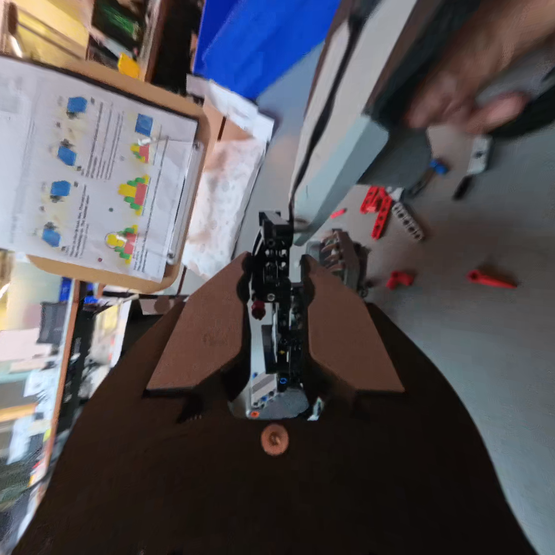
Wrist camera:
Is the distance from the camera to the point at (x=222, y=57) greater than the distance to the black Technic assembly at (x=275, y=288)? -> yes
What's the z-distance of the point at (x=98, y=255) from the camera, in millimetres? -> 391 millimetres
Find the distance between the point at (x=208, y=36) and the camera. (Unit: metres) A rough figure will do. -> 0.38 metres
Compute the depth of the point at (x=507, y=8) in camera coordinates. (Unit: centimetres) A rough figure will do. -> 8 centimetres
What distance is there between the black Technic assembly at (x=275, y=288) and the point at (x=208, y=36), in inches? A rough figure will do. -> 19 inches
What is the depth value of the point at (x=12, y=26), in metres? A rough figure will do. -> 3.73 metres
